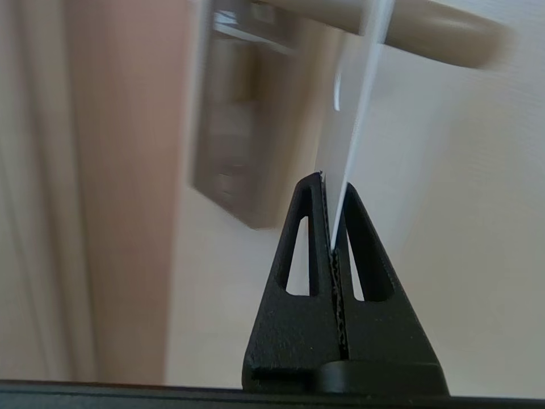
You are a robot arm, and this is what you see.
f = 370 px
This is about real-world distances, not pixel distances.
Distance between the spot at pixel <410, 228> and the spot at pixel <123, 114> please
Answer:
37.4 centimeters.
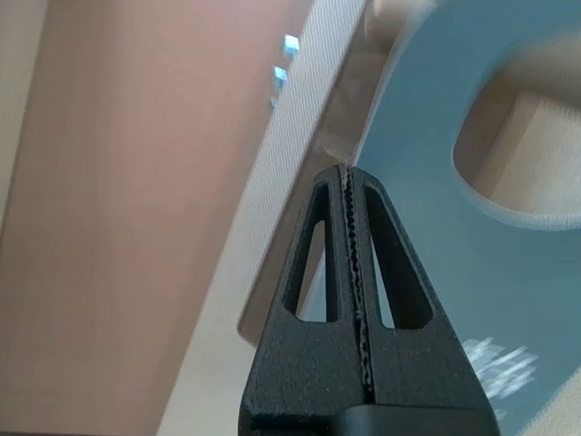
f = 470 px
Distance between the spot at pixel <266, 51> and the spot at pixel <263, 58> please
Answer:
0.4 centimeters.
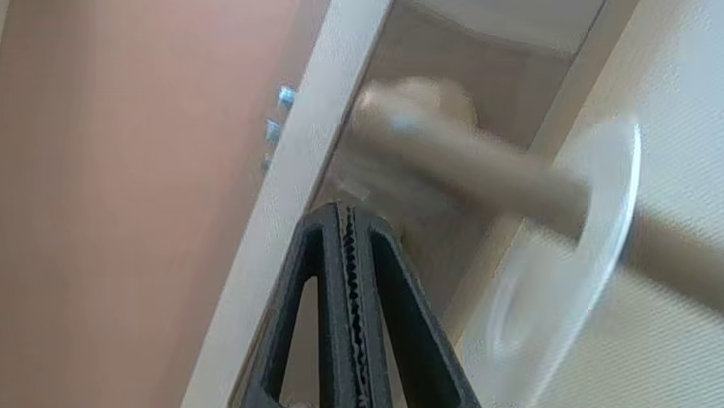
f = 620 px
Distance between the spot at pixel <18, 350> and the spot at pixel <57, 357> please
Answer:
5.6 centimeters.
